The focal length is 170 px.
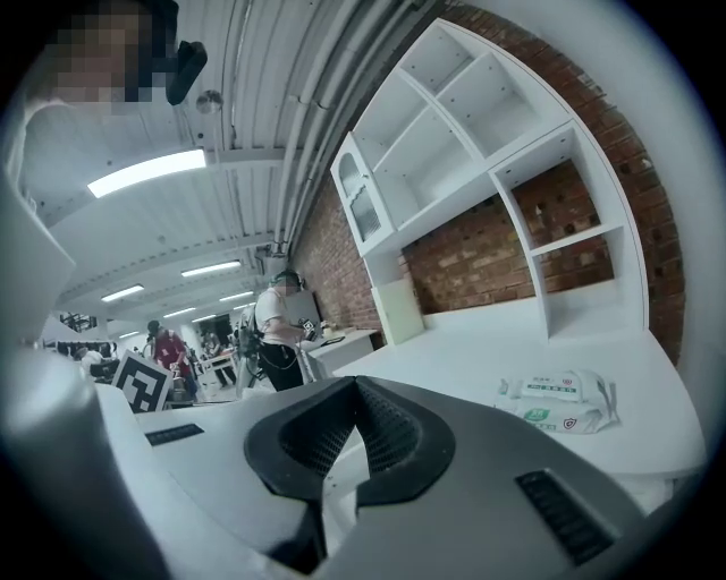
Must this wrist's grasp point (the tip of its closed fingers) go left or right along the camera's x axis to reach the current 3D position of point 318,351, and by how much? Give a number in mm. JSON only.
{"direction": "left", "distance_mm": 349}

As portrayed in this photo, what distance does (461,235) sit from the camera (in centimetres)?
73.3

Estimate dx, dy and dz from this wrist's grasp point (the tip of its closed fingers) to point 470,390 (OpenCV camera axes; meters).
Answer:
(0.254, 0.172, 0.216)

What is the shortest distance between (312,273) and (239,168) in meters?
1.71

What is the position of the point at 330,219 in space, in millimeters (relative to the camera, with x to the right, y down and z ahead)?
(-337, -788, 1754)

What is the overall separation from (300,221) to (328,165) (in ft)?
3.70

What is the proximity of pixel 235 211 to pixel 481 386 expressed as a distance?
9.885 feet

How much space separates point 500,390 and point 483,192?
608mm

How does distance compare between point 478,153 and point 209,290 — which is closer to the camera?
point 478,153

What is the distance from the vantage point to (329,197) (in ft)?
5.47

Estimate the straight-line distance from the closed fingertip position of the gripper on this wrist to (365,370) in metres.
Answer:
0.61

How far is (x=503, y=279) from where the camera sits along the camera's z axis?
0.62 metres

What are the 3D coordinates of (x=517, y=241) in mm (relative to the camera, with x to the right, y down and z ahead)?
(628, -202, 536)

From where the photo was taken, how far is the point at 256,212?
2.25m

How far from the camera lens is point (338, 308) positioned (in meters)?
2.12

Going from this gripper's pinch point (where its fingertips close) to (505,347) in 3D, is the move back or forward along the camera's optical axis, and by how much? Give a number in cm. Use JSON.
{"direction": "forward", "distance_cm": 31.1}

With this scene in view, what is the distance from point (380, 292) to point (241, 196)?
2.34 m

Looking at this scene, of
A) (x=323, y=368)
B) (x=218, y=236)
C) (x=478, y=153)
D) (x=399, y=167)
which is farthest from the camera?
(x=218, y=236)

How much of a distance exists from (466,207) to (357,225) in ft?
1.75

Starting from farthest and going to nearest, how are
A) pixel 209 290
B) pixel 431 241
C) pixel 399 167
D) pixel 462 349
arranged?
1. pixel 209 290
2. pixel 431 241
3. pixel 399 167
4. pixel 462 349

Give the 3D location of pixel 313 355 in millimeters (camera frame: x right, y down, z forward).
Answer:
(-380, 499, 1281)

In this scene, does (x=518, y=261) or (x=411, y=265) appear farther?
(x=411, y=265)

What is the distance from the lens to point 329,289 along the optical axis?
2199mm

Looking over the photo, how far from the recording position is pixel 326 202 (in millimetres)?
1754

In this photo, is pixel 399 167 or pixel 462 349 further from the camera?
pixel 399 167

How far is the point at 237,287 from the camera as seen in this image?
3.49 metres

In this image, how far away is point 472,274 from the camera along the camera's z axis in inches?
29.05
